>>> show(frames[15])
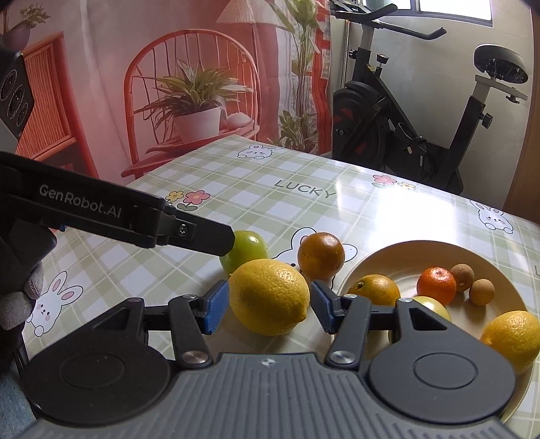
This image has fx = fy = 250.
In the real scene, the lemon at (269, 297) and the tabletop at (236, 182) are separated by 265mm, point to point.
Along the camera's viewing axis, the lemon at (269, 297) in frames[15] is 159mm out.
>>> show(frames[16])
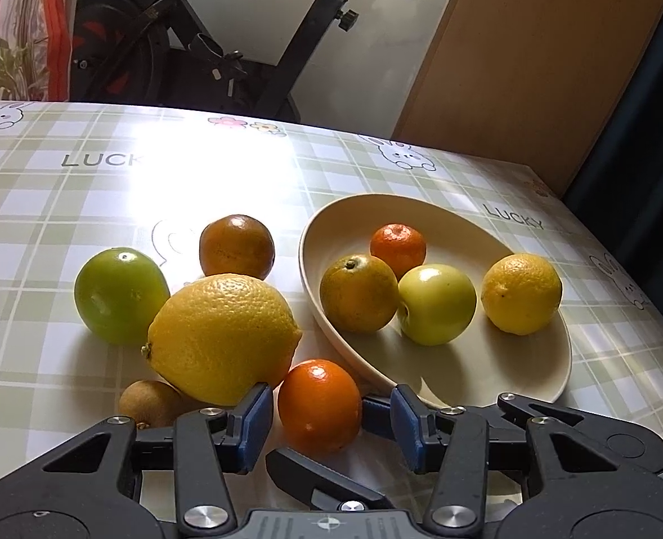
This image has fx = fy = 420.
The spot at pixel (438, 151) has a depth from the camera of 530mm.
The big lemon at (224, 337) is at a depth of 154mm.
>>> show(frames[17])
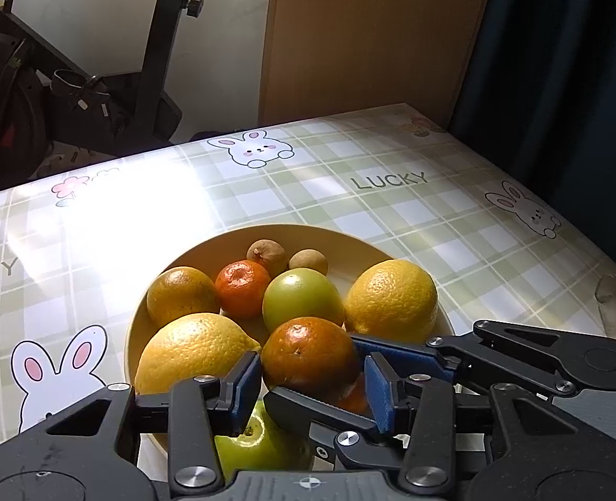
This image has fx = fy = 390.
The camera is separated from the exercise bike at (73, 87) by 635mm.
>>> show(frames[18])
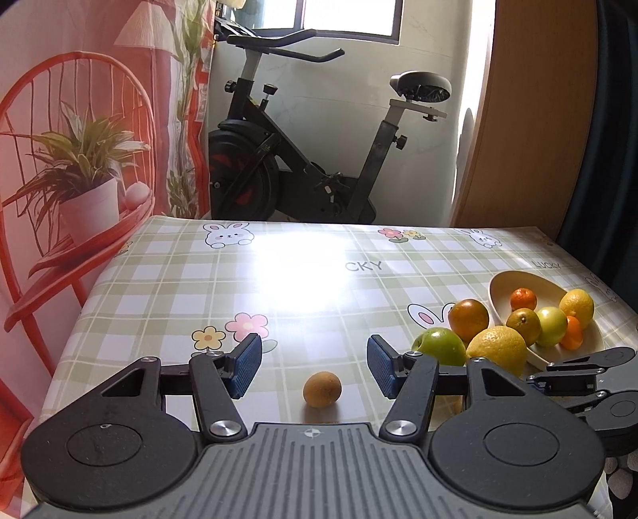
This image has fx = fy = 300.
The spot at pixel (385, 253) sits 413mm from the camera.
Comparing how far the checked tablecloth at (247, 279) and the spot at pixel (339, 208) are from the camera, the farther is the spot at pixel (339, 208).
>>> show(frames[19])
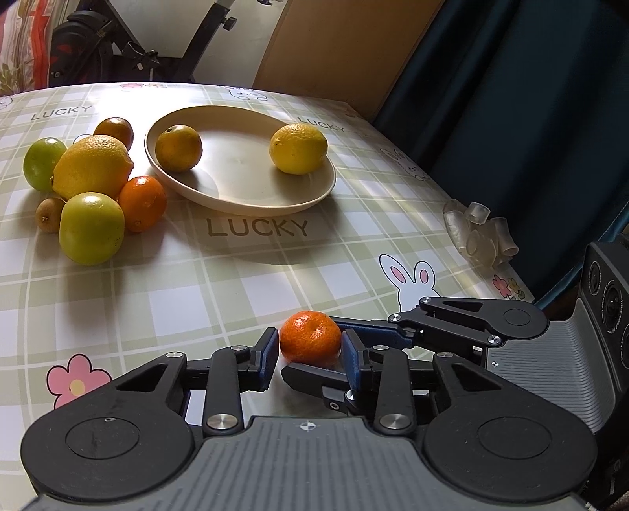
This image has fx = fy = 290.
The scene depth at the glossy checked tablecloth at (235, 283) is 196mm.
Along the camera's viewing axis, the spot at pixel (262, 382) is 101mm out.
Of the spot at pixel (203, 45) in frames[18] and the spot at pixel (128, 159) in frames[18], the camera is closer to the spot at pixel (128, 159) in frames[18].
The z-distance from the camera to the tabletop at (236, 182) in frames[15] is 394mm.
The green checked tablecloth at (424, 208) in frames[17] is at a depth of 367mm.
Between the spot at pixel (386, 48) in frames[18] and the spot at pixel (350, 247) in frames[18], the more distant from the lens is the spot at pixel (386, 48) in frames[18].
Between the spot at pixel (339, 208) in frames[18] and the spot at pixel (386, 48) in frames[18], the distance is 738mm.
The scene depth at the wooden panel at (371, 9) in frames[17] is 476mm.
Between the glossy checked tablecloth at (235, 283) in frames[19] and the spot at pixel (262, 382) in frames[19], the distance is 105mm.
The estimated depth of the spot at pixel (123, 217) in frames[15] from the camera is 84mm.
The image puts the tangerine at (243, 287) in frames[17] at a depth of 228mm.
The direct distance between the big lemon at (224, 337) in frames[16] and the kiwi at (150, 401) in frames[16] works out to 40mm.
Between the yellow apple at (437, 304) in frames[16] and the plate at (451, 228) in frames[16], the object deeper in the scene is the plate.
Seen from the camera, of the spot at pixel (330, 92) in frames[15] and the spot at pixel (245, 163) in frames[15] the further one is the spot at pixel (330, 92) in frames[15].
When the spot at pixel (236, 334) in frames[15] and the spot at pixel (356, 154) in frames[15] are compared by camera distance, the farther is the spot at pixel (356, 154) in frames[15].
